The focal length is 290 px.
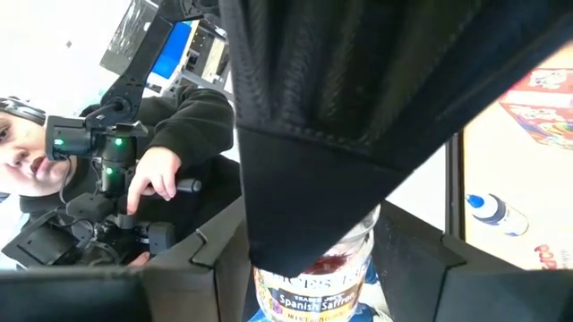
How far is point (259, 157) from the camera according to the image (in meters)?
0.054

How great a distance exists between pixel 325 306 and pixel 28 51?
316.8 centimetres

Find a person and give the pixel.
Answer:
[180,134]

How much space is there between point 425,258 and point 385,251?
0.021m

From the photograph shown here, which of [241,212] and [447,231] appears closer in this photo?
[241,212]

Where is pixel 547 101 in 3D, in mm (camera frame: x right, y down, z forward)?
(351, -77, 386)

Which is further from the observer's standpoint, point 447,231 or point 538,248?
point 447,231

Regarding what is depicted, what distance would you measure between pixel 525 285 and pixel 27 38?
10.641ft

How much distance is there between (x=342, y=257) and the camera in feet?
0.272

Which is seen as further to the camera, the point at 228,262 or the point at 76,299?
the point at 228,262

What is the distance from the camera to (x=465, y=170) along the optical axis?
442 mm

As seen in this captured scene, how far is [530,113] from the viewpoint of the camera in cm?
39.7

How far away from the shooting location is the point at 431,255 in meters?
0.065

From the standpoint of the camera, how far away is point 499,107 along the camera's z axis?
17.09 inches

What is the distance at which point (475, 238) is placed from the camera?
397 millimetres

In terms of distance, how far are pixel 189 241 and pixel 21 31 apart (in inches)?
126.31

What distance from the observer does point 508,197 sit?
15.02 inches

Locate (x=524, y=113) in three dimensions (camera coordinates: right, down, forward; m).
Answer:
(0.334, -0.064, 0.403)
